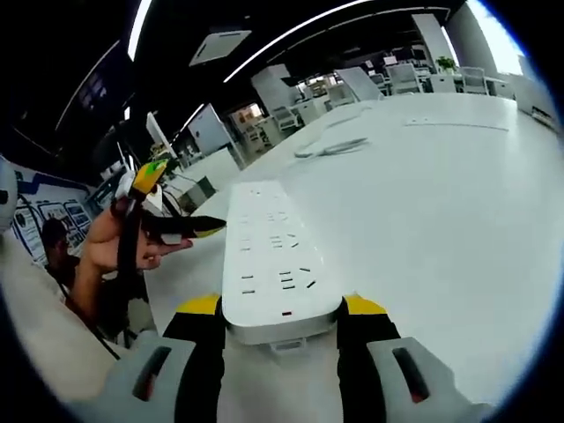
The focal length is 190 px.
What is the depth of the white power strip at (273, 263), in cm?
13.3
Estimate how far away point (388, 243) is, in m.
0.141
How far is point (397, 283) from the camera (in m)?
0.109
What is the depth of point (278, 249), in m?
0.139
